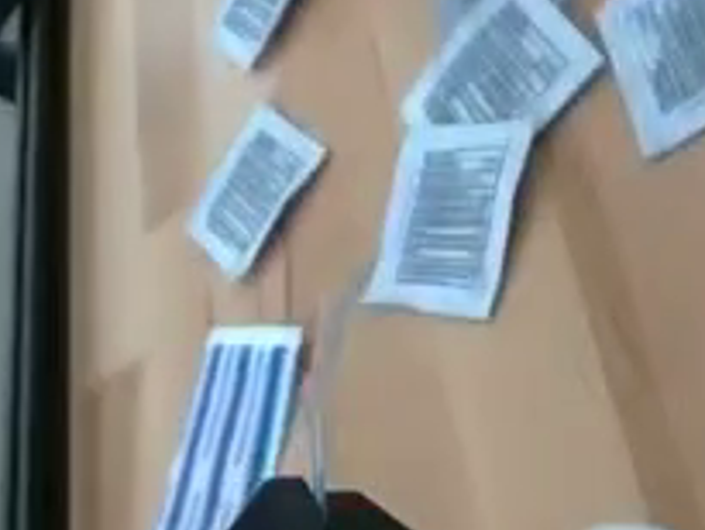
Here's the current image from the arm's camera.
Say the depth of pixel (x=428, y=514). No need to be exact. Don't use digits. Thirty centimetres.
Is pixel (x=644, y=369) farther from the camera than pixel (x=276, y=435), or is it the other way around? Pixel (x=276, y=435).
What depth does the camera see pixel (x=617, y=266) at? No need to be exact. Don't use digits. Twenty-eight centimetres.
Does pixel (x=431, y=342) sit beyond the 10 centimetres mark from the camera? Yes.
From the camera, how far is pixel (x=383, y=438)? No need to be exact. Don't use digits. Thirty-two centimetres.
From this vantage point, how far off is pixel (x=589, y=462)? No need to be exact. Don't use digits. Twenty-seven centimetres.
